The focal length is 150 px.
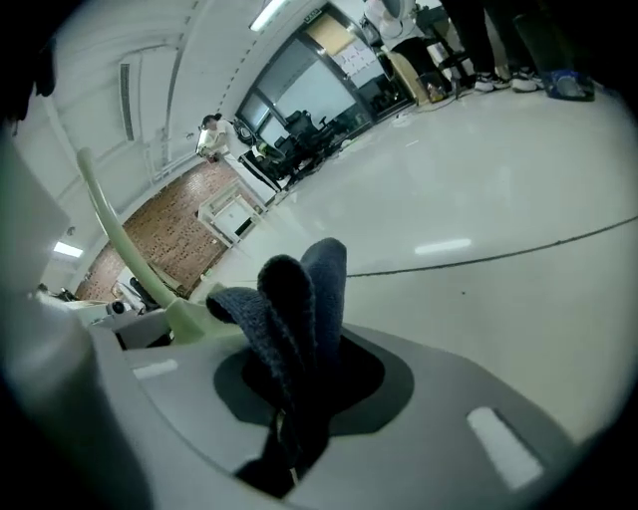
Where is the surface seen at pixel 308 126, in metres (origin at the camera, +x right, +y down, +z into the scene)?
(-0.208, -2.276, 2.292)

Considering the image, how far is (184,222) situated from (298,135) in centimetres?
354.4

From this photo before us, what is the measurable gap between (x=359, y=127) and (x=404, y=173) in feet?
10.622

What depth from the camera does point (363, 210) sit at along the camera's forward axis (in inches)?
10.82

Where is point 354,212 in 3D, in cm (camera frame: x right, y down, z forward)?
(6.9, -7.7, 29.5)

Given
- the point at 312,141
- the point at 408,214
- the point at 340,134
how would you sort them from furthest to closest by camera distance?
the point at 340,134 > the point at 312,141 > the point at 408,214

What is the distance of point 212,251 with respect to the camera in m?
3.584

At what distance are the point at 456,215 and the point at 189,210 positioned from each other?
492.9 centimetres

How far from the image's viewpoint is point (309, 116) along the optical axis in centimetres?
239.1

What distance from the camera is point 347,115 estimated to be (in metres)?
2.361

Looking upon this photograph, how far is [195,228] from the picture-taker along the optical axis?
10.974 ft

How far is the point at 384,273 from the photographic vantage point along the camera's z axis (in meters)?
0.150

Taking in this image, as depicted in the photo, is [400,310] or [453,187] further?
[453,187]

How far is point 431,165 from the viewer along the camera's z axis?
0.738 ft

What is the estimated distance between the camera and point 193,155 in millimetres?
3190

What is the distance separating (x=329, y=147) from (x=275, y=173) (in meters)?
1.237

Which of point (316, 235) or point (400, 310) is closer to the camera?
point (400, 310)

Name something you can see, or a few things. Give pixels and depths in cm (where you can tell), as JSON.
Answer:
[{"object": "brick wall", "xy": [190, 224], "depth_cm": 326.2}, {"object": "bunched dark blue cloth", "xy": [300, 300]}]
